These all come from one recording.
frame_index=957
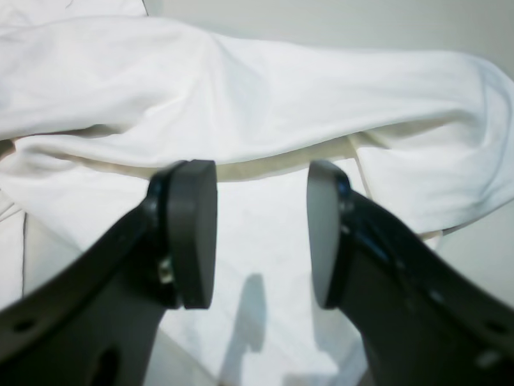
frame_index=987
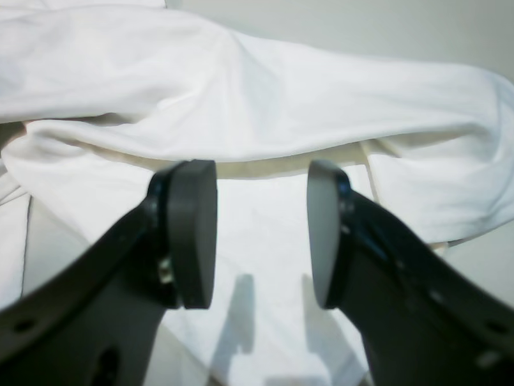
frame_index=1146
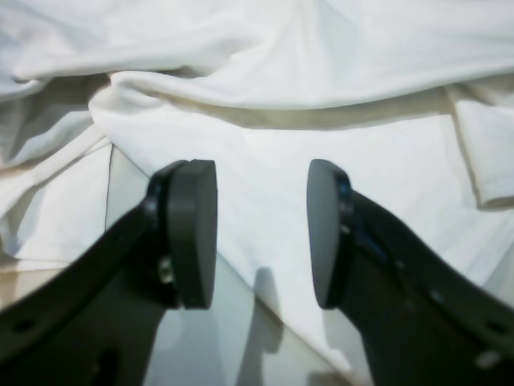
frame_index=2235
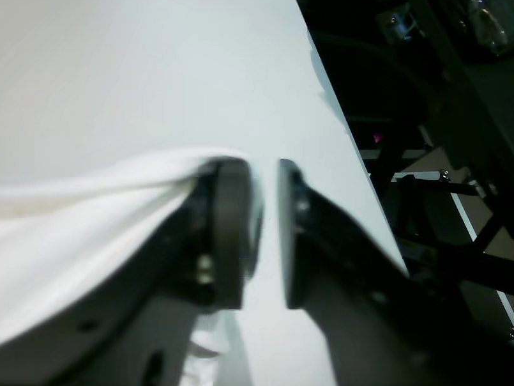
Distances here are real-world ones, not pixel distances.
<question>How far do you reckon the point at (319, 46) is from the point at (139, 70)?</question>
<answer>167 millimeters</answer>
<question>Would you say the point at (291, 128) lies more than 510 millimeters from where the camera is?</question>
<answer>no</answer>
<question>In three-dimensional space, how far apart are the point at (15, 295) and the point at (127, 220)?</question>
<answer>64 millimeters</answer>
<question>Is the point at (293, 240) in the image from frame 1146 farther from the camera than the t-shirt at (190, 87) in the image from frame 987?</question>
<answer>no</answer>
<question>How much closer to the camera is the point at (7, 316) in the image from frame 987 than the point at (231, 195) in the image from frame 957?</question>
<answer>189 millimeters</answer>
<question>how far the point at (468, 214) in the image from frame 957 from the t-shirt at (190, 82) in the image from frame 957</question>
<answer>215 millimeters</answer>
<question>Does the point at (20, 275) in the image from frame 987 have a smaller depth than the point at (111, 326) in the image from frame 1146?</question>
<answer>no</answer>
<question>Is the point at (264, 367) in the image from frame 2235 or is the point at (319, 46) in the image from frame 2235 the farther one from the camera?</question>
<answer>the point at (319, 46) in the image from frame 2235</answer>
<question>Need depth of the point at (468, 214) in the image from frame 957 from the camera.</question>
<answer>215 millimeters</answer>
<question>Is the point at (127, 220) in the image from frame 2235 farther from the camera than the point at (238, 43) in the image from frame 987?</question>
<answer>no</answer>
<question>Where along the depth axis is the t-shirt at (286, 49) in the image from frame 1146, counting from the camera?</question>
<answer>248 millimeters</answer>
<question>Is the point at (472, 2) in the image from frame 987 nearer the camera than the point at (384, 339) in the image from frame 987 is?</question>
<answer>no</answer>
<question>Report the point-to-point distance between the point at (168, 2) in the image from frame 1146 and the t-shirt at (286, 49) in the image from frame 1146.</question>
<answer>111 millimeters</answer>
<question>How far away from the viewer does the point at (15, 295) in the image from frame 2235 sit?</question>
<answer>179 millimeters</answer>
